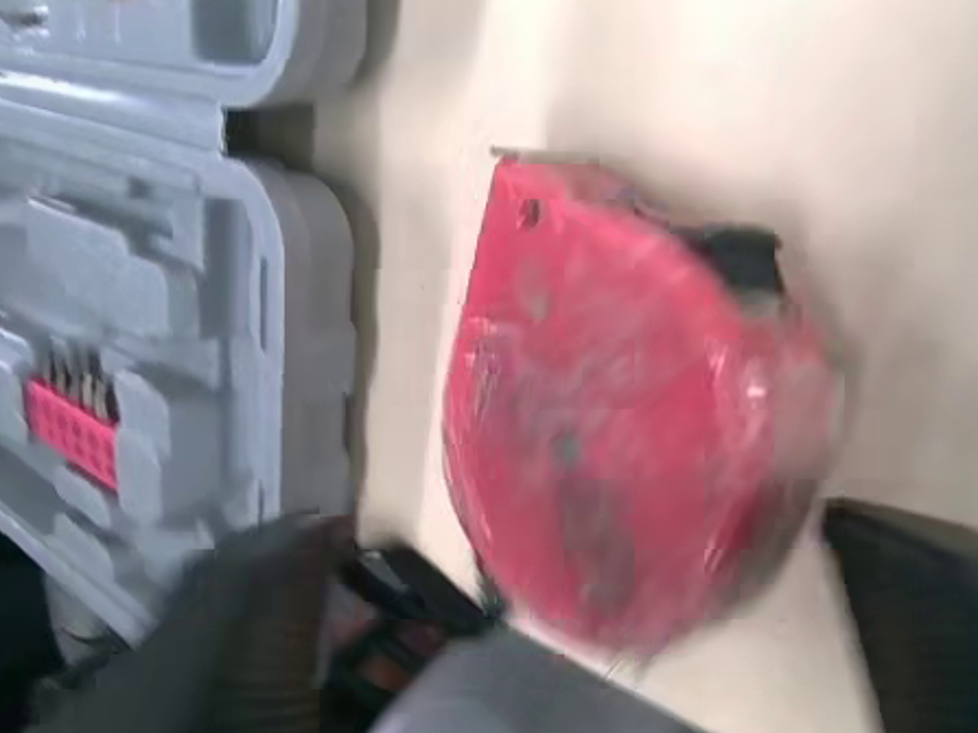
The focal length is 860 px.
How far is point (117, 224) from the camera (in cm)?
19.3
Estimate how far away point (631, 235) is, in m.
0.10
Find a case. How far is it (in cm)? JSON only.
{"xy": [101, 250], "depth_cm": 19.0}
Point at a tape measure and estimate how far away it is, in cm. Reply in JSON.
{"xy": [626, 445], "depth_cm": 10.4}
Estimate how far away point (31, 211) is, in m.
0.21
